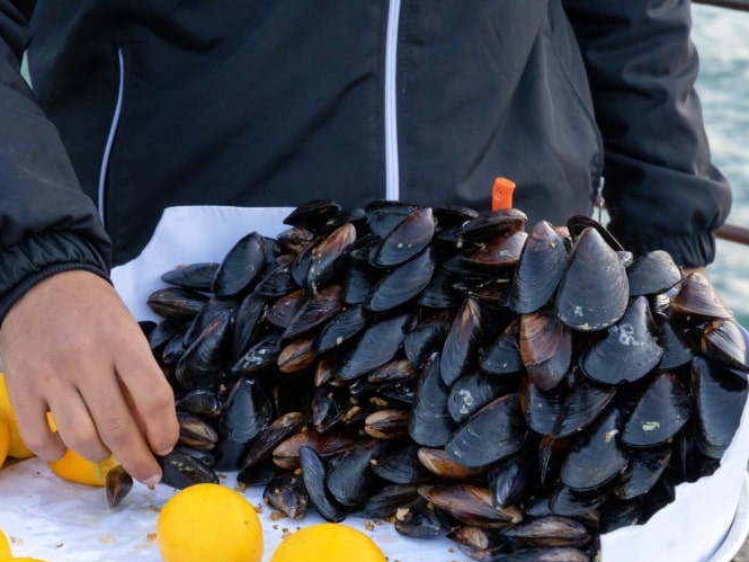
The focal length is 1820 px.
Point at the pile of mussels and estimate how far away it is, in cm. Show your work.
Pixel: (451, 376)
Edges: (151, 344), (742, 403)
Size in the image = sqrt((742 - 151)^2 + (403 - 344)^2) = 594 px
True size: about 38.9 cm
Depth = focal length * true size / size in the image = 1820 * 38.9 / 594 = 119.2 cm
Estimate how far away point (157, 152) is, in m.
1.423
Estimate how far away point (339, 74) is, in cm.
135.6
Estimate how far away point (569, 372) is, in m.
1.152
